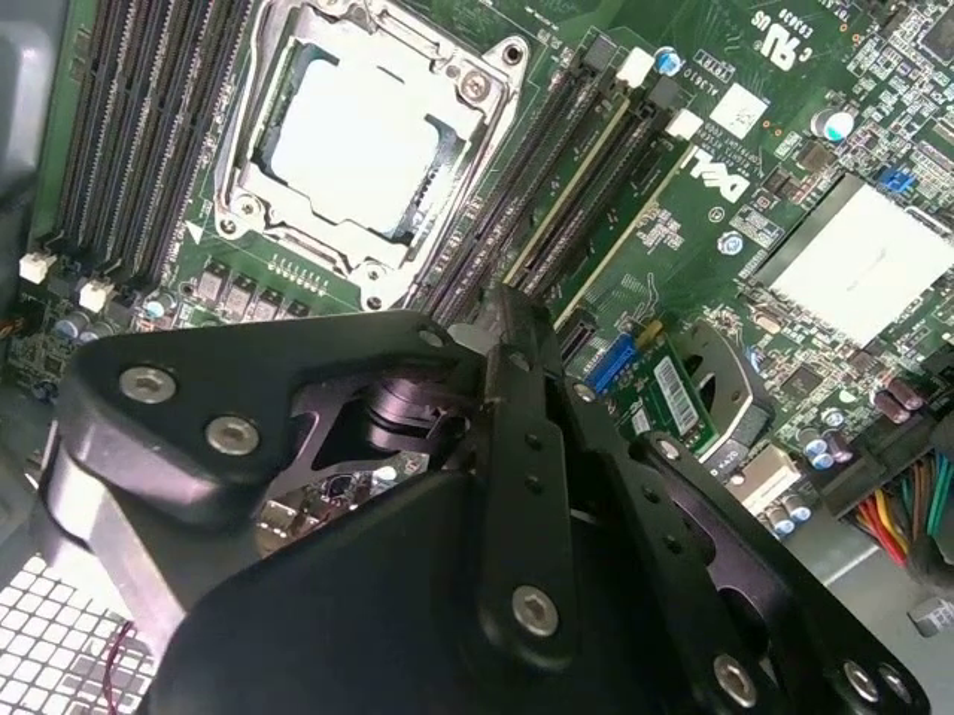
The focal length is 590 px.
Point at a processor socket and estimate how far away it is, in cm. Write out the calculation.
Pixel: (368, 122)
Endpoints: (235, 115), (476, 182)
Size in the image = sqrt((476 - 235)^2 + (182 - 115)^2) = 250 px
True size ≈ 7.7 cm
Distance = focal length * true size / size in the image = 590 * 7.7 / 250 = 18.2 cm
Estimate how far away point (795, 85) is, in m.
0.17
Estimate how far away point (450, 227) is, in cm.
19.7
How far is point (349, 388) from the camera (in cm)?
10.2
